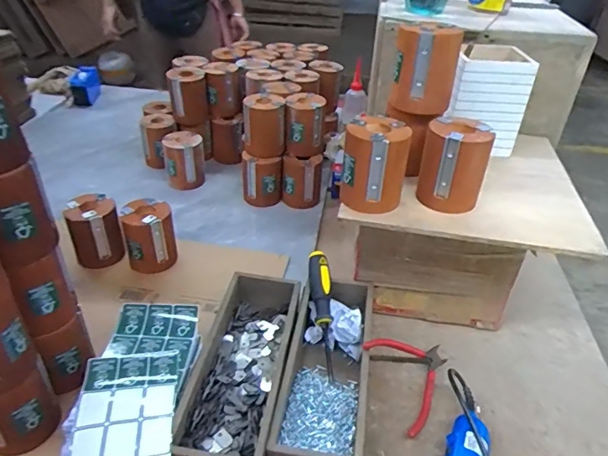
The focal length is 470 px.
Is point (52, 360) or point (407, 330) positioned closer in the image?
point (52, 360)

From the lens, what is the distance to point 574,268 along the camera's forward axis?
183.1cm

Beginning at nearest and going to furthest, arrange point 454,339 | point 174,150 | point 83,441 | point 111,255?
point 83,441 → point 454,339 → point 111,255 → point 174,150

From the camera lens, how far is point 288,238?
2.859 feet

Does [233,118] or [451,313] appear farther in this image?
[233,118]

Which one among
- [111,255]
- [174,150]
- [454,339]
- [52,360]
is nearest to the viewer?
[52,360]

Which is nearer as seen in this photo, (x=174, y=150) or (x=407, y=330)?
(x=407, y=330)

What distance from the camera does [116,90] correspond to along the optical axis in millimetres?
1439

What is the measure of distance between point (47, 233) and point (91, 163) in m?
0.67

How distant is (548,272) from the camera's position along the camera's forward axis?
2.585 feet

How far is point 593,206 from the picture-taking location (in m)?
2.20

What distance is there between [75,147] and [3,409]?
82.5 centimetres

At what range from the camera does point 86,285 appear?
0.79 meters

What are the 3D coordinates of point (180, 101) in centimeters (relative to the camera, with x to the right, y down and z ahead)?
(-26.4, -27.0, 100.3)

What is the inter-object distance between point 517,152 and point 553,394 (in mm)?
366

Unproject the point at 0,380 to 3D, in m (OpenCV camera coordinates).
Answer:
(-0.302, 0.151, 0.465)

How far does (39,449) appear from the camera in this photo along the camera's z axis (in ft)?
1.73

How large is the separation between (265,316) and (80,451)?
0.976 feet

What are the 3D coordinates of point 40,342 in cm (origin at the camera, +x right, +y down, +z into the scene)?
(-30.5, 13.3, 54.2)

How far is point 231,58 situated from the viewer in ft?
3.70

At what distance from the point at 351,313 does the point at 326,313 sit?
35 millimetres

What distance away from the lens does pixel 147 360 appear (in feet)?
1.80

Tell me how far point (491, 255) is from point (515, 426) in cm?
21.5
